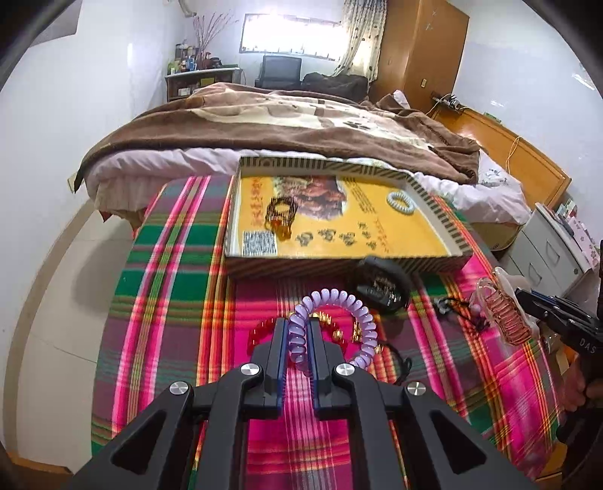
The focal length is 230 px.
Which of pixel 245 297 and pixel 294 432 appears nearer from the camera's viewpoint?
pixel 294 432

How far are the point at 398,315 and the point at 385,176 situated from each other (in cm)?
29.9

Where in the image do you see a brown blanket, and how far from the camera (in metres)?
(302, 121), 0.818 metres

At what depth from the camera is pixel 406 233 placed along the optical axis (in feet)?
1.048

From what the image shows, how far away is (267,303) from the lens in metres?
0.216

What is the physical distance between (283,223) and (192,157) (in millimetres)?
399

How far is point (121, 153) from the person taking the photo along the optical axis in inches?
17.14

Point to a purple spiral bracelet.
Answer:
(354, 305)

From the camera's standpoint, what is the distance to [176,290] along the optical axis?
21.0 centimetres

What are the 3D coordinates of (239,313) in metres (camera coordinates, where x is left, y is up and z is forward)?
(0.054, -0.046, 0.205)

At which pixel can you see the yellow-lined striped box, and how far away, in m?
(445, 230), 0.322 m

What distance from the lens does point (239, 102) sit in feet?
2.899

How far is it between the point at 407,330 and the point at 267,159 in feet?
1.087

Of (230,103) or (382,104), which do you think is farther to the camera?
(382,104)

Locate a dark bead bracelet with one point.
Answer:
(281, 211)

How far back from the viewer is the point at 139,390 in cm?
13.7

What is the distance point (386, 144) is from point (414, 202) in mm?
590

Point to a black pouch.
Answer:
(384, 283)

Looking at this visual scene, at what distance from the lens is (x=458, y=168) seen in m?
0.841

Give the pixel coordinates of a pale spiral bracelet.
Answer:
[401,198]

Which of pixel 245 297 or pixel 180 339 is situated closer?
pixel 180 339

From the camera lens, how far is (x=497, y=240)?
2.532ft

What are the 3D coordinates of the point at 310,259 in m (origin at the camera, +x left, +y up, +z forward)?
(-0.011, 0.003, 0.218)
